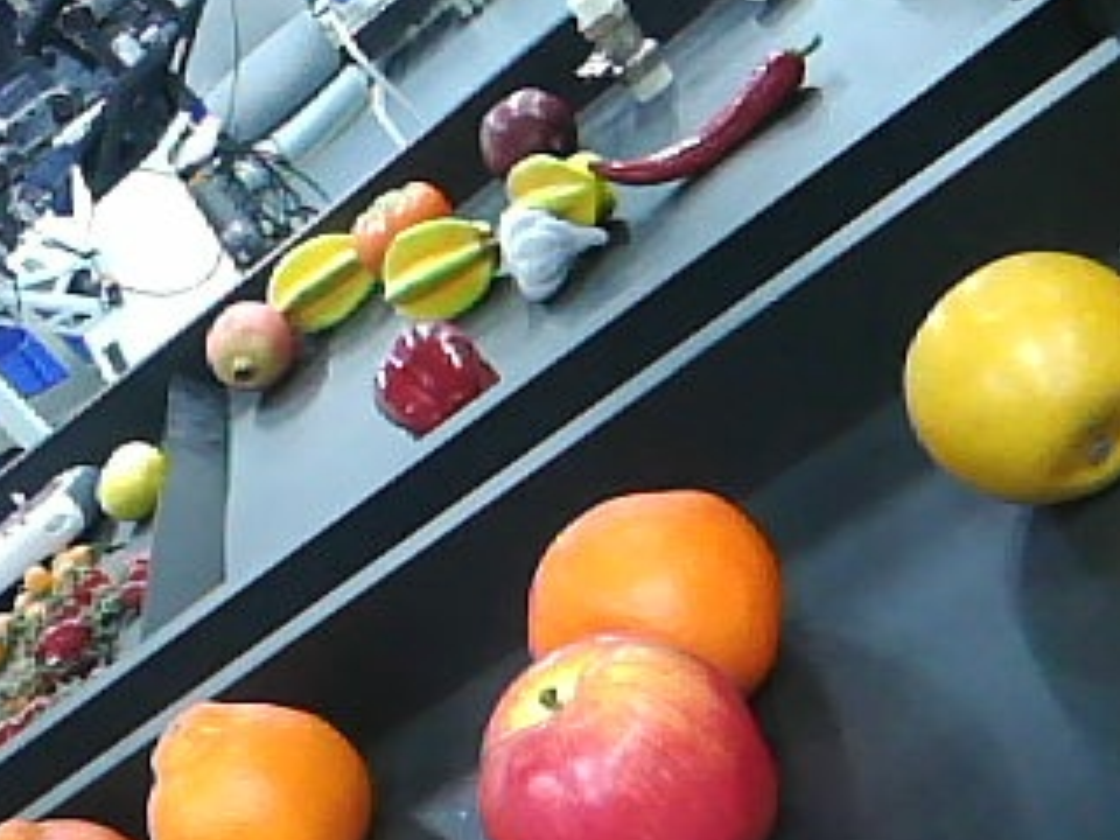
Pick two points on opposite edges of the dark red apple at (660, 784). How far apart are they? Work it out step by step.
Actual size ≈ 9.4 cm
Endpoints: (481, 784), (775, 784)
Apparent size = 775 − 481 = 294 px
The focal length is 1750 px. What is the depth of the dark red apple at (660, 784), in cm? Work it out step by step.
Depth = focal length × actual size ÷ apparent size = 1750 × 9.4 ÷ 294 = 56.0 cm
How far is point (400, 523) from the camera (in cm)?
89.7
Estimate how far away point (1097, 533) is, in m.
0.579
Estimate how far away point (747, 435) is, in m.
0.755
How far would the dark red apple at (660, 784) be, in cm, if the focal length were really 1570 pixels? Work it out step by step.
Depth = focal length × actual size ÷ apparent size = 1570 × 9.4 ÷ 294 = 50.2 cm
